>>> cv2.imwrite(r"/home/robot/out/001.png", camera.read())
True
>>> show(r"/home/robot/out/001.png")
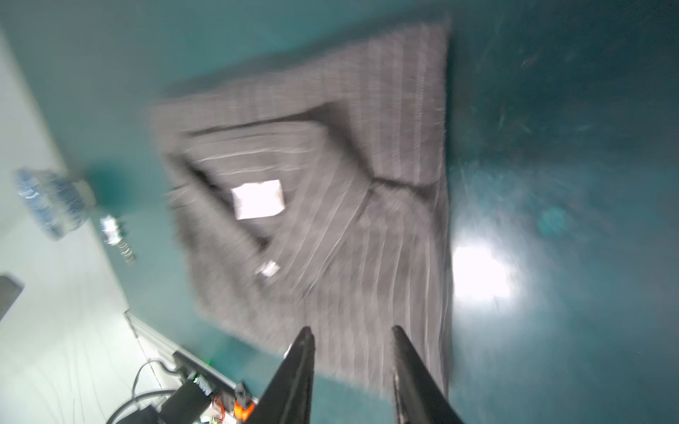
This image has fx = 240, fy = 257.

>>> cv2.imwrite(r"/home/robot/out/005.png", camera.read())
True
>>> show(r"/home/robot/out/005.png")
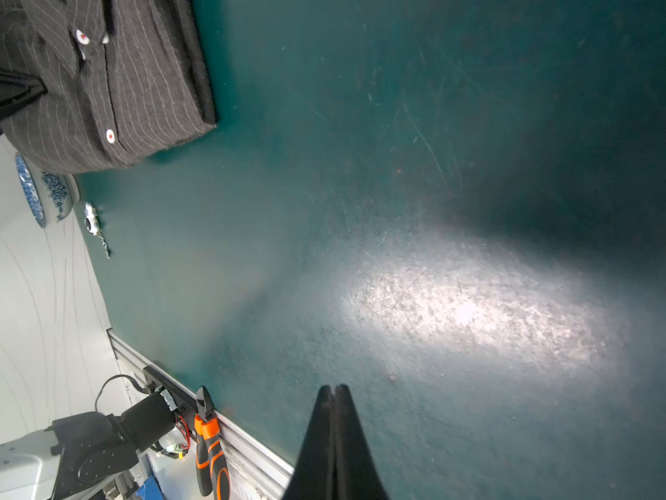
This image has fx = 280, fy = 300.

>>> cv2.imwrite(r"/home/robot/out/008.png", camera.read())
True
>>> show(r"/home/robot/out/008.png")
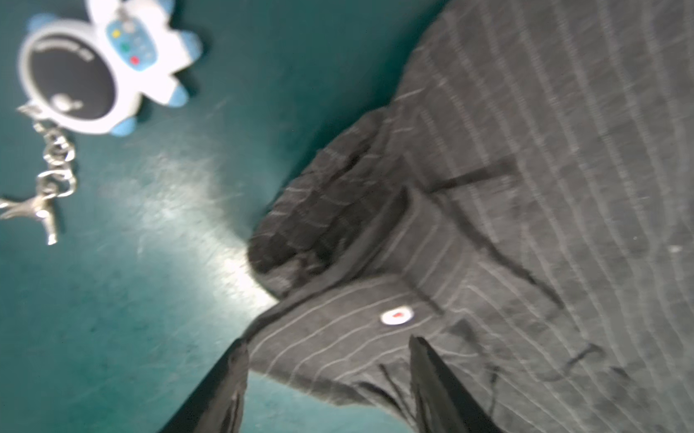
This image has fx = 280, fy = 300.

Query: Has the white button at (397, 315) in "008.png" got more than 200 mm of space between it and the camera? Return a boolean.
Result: false
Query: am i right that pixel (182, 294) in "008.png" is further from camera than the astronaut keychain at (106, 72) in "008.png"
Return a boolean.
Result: true
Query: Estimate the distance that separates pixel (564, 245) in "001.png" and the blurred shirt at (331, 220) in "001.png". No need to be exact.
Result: About 131 mm.
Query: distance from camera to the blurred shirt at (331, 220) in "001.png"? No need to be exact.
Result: Around 161 mm.
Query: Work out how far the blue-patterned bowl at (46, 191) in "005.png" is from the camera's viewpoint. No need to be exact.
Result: 443 mm from the camera.
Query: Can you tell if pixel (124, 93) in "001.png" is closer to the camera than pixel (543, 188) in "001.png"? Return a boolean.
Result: false
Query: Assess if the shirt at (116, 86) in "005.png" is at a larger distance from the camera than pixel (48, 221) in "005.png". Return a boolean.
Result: false
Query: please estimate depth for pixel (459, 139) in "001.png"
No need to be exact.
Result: Roughly 134 mm.
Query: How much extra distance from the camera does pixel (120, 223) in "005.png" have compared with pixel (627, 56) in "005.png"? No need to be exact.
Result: Around 321 mm deeper.
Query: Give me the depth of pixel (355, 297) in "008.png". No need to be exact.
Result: Looks like 102 mm.
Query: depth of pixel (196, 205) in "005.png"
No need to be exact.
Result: Around 269 mm.
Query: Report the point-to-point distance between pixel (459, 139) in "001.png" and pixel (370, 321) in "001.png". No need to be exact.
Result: The distance is about 128 mm.
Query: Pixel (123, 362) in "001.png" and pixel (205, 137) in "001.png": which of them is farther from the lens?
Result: The farther one is pixel (123, 362) in "001.png".
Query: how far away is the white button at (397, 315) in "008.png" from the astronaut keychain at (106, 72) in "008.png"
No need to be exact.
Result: Estimated: 122 mm.
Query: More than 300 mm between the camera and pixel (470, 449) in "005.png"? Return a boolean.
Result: false
